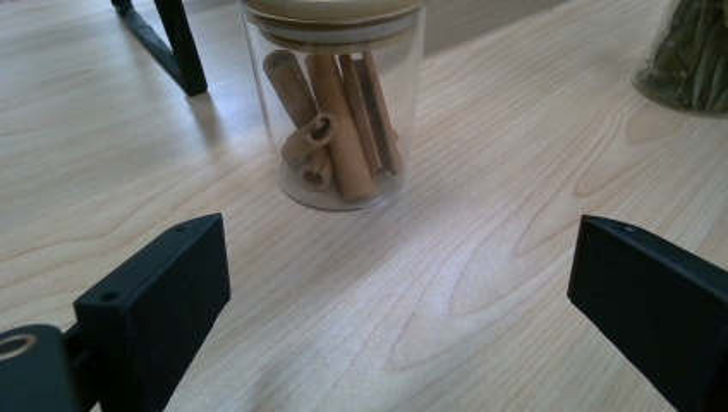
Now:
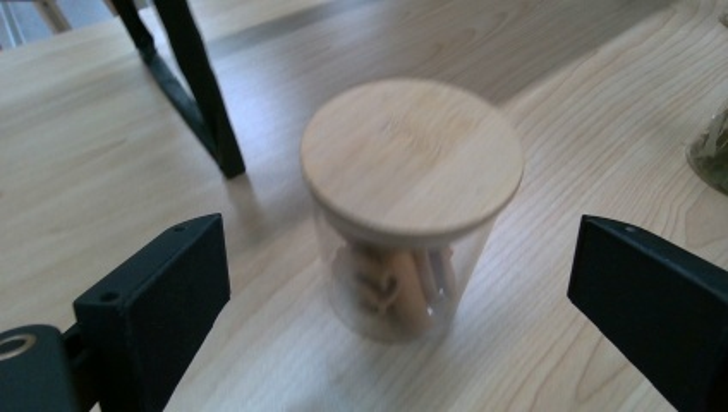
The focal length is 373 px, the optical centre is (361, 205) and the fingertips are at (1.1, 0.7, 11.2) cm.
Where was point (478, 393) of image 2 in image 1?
[418, 251]
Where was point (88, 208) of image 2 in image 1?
[47, 118]
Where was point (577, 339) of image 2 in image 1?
[519, 208]
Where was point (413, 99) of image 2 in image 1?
out of view
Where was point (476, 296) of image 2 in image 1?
[421, 178]
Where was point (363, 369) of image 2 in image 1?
[301, 234]
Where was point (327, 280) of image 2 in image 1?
[276, 167]
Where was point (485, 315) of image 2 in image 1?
[429, 192]
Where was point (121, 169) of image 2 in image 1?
[85, 89]
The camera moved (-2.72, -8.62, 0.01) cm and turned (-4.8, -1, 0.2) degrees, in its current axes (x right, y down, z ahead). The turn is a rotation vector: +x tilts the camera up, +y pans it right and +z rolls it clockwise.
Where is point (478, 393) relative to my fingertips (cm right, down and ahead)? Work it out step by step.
Match in image 1: (418, 251)
Lens distortion: small
Without the rotation = (418, 251) rotated by (4.8, 1, -0.2) degrees = (424, 219)
Parallax in y = 219 - 393 = -174 px
Pixels from centre = 219 - 205 = 14 px
Depth = (focal length * move down - pixels from centre * move ahead) / parallax = (373 * (-8.62) - 14 * 0.01) / (-174) = (-3215.26 - 0.14) / (-174) = -3215.4 / (-174) = 18.5 cm
Right of the camera = (x - centre x) * depth / focal length = (478 - 361) * 18.5 / 373 = 5.8 cm
Down from the camera = (y - centre y) * depth / focal length = (393 - 205) * 18.5 / 373 = 9.3 cm
From the fingertips = (right, down, depth) - fingertips = (5.8, 9.3, 18.5) - (1.1, 0.7, 11.2) = (4.7, 8.6, 7.3) cm
Between the fingers? no
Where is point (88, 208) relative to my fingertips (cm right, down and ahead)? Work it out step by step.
Match in image 1: (47, 118)
Lens distortion: small
Without the rotation = (47, 118) rotated by (4.8, 1, -0.2) degrees = (51, 87)
Parallax in y = 87 - 208 = -121 px
Pixels from centre = 87 - 205 = -118 px
Depth = (focal length * move down - pixels from centre * move ahead) / parallax = (373 * (-8.62) - (-118) * 0.01) / (-121) = (-3215.26 - (-1.18)) / (-121) = -3214.08 / (-121) = 26.6 cm
Right of the camera ≈ -19.7 cm
Down from the camera ≈ 0.2 cm
From the fingertips = (right, down, depth) - fingertips = (-19.7, 0.2, 26.6) - (1.1, 0.7, 11.2) = (-20.8, -0.5, 15.4) cm
Between the fingers? no
